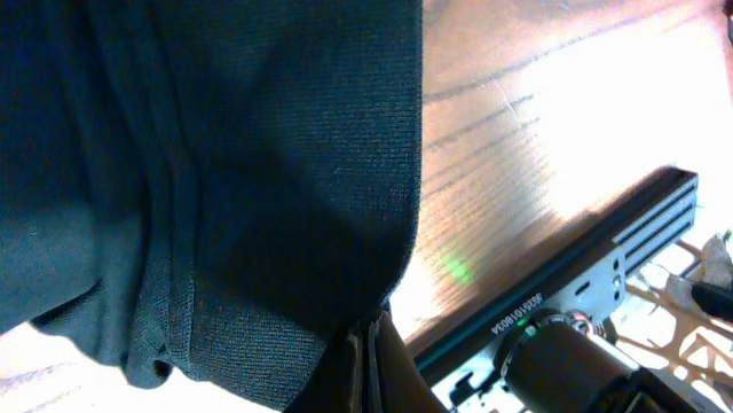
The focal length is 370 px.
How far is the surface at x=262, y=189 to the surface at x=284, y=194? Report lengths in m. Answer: That's roughly 0.01 m.
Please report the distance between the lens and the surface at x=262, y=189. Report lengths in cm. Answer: About 14 cm.
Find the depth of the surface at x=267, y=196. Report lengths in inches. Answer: Somewhere near 5 in.
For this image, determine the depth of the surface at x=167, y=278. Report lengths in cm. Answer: Maybe 15 cm.
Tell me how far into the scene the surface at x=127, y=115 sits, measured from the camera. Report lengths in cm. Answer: It's about 14 cm away.
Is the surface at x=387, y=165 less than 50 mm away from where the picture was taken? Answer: no
